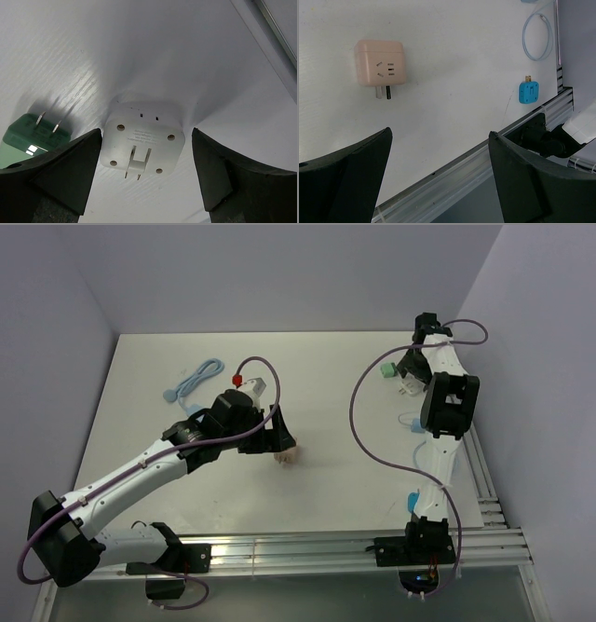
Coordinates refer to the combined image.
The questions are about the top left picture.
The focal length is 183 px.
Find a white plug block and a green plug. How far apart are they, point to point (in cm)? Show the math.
White plug block: pixel (139, 123), depth ≈ 13.3 cm
Green plug: pixel (34, 134), depth ≈ 13.2 cm
Gap across the image ≈ 7.7 cm
Depth gap = 13.3 - 13.2 = 0.1 cm
Distance = √(gap across the image² + depth gap²) = √(7.7² + 0.1²) = 7.7 cm
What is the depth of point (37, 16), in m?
0.115
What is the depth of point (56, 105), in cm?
14.3
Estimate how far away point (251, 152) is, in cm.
17.2
